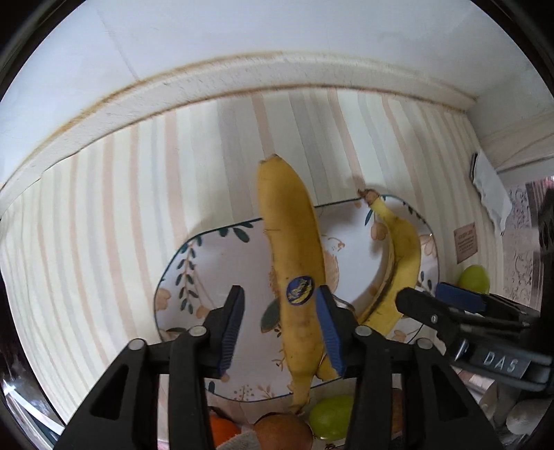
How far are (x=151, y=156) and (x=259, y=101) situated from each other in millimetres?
126

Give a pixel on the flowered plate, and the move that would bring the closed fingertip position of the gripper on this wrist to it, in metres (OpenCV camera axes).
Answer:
[221,262], offset (-0.047, -0.012, 0.039)

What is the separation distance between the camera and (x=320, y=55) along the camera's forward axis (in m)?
0.16

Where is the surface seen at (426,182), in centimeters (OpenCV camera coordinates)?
(18.8, -6.7, 21.8)

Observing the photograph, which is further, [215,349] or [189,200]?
[189,200]

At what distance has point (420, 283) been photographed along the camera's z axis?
7.50 inches

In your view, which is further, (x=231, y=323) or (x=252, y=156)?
(x=252, y=156)

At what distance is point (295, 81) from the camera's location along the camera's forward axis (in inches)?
7.51

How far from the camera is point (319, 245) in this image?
0.459 ft

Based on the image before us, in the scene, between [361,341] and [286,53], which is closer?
[361,341]

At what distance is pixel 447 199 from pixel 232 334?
303 mm

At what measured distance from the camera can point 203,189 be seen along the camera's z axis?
7.18 inches

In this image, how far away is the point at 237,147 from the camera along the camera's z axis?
0.618ft

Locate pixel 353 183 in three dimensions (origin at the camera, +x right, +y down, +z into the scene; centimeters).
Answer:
(7.6, -5.3, 20.2)

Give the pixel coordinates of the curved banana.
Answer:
(397,262)

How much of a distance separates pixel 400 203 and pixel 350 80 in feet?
0.53

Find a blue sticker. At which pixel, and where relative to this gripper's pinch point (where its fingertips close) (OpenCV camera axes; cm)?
(300, 290), offset (1.5, 0.2, 0.8)

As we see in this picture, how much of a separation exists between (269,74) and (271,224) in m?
0.16

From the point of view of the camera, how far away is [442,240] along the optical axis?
0.22m

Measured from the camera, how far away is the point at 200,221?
0.18 metres
